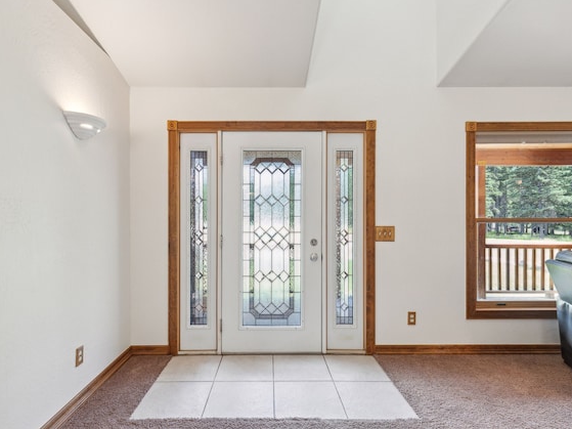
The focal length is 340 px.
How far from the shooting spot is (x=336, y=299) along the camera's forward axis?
2.89m

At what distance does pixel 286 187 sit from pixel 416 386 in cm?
175

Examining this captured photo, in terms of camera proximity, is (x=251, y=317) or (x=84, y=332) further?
(x=251, y=317)

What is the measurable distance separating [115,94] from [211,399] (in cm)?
230

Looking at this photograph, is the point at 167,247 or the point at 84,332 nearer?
the point at 84,332

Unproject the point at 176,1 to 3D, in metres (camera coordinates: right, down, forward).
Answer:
(-0.68, -1.32, 2.06)

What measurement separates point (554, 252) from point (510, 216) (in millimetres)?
513

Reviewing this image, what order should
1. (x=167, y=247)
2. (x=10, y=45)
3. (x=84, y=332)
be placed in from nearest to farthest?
(x=10, y=45)
(x=84, y=332)
(x=167, y=247)

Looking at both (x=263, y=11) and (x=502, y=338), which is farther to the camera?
(x=502, y=338)

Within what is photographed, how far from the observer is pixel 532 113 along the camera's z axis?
9.56 ft

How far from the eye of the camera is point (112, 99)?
2.49 m

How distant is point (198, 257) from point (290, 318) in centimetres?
94

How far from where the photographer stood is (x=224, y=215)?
112 inches

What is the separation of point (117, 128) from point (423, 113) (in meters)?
2.50

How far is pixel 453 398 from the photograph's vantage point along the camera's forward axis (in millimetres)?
2196

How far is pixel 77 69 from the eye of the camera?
80.8 inches

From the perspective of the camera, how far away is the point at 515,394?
2.26 m

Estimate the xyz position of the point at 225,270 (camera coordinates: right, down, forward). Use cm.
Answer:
(-51, 48, 284)

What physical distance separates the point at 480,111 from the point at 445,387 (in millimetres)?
2210

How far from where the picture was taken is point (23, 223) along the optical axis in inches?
62.9

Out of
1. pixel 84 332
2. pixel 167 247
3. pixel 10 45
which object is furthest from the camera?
pixel 167 247

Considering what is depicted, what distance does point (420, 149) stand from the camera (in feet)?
9.49

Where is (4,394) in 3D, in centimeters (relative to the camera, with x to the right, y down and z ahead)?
(-126, 81, 147)
